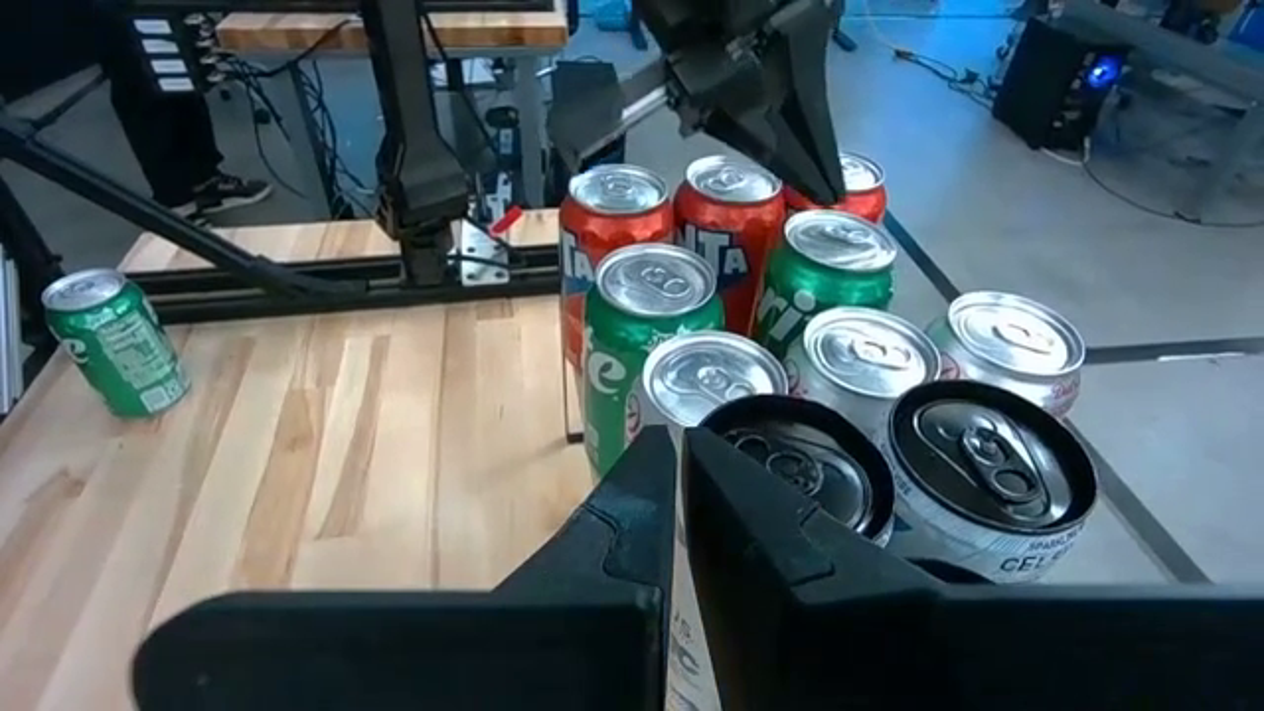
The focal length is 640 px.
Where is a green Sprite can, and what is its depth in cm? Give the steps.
Pixel: (832, 263)
Edges: (764, 274), (887, 303)
Span in pixels = √((887 - 764)² + (303 - 274)²) = 126 px
Physical span ≈ 5.9 cm
Distance = focal length · physical span / span in pixels = 640 · 5.9 / 126 = 30.0 cm
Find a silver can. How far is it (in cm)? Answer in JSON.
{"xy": [1012, 346], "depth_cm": 26.4}
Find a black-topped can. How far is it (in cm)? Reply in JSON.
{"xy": [994, 473], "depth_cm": 17.0}
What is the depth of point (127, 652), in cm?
41.3
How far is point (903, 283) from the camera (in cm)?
213.7
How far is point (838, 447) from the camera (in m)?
0.175
